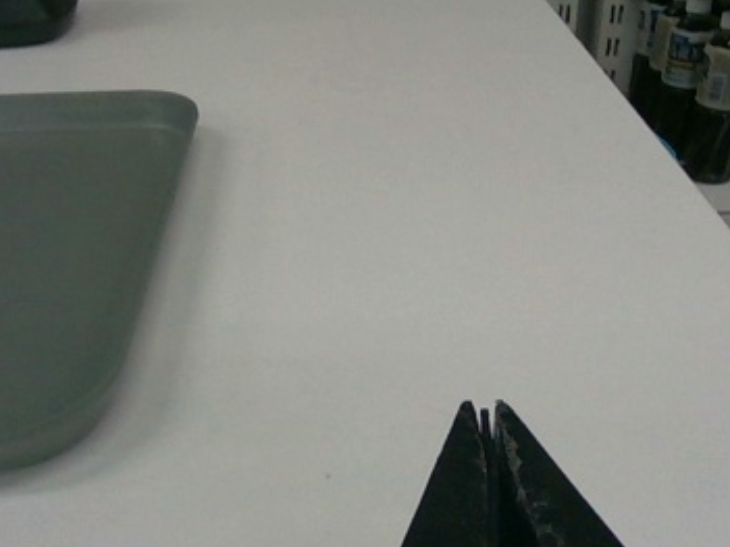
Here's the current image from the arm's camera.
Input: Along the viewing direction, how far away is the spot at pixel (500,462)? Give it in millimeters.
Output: 90 mm
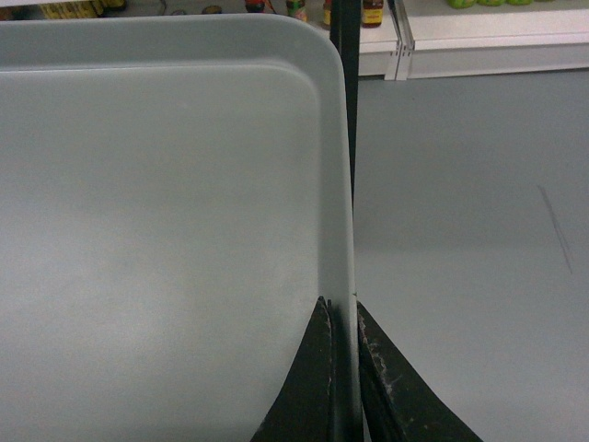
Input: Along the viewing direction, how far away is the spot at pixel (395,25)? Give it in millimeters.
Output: 1353 mm
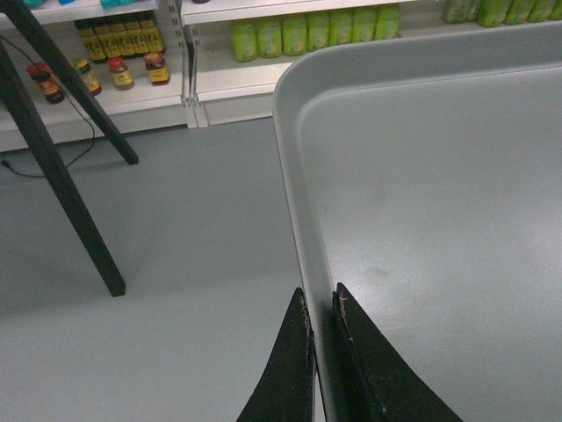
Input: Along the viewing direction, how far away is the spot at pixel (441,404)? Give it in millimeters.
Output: 61 mm
